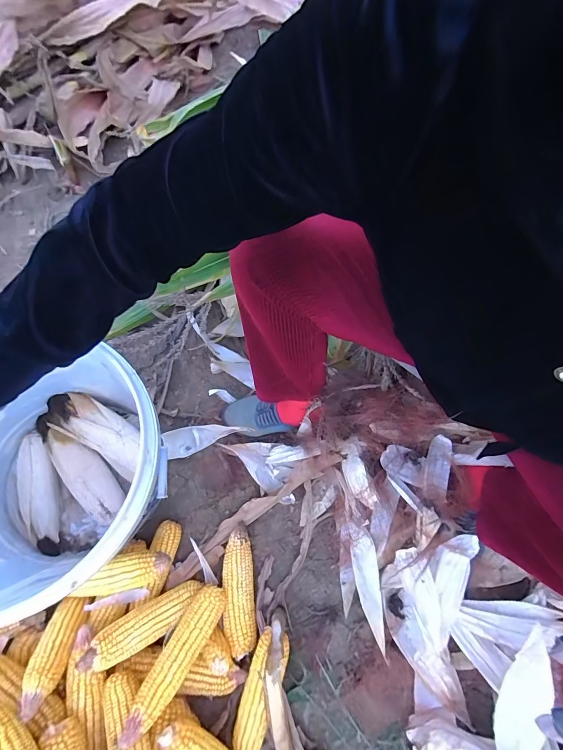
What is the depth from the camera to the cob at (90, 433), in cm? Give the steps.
Opposite edges: (49, 399), (137, 465)
Real size across the view ≈ 19.1 cm
Apparent size = √((137 − 49)² + (465 − 399)²) = 110 px
Focal length ≈ 350 px
Depth = focal length × real size / apparent size = 350 × 19.1 / 110 = 60.8 cm
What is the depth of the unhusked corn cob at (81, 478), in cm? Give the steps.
Opposite edges: (41, 417), (116, 516)
Real size across the view ≈ 22.6 cm
Apparent size = √((116 − 41)² + (516 − 417)²) = 124 px
Depth = focal length × real size / apparent size = 350 × 22.6 / 124 = 63.8 cm
